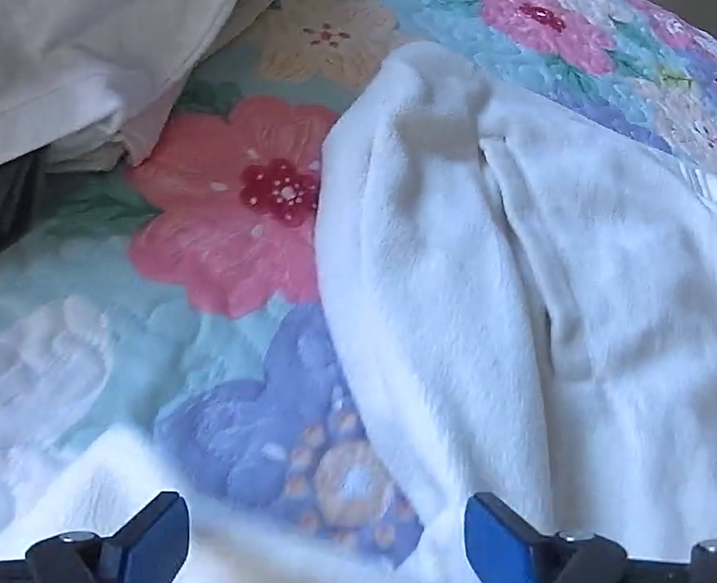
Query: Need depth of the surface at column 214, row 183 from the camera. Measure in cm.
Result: 32.1
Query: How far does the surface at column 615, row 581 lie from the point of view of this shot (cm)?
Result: 8.2
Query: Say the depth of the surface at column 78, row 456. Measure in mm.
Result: 216
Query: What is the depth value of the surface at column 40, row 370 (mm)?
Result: 233
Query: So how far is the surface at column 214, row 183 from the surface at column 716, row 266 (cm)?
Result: 30.5
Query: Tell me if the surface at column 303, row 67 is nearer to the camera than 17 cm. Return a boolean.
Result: false
